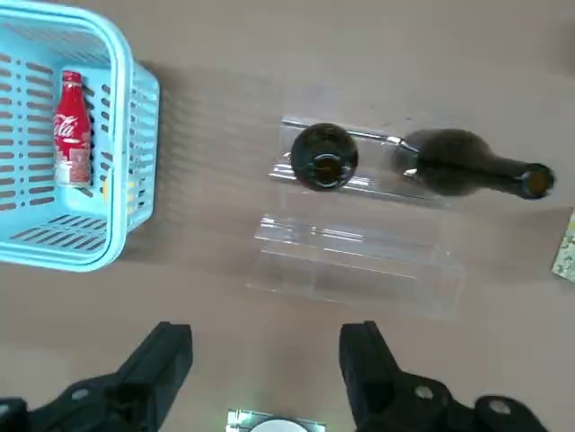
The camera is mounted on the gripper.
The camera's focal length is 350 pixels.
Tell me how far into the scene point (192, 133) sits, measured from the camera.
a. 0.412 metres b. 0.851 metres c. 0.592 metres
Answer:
c
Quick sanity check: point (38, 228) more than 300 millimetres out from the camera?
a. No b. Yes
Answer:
b
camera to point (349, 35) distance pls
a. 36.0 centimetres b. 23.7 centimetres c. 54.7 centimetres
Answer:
c
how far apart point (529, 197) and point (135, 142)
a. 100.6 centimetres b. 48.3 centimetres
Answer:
b
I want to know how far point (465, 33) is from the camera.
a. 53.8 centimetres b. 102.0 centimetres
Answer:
a
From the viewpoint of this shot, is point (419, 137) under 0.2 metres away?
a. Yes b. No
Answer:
b
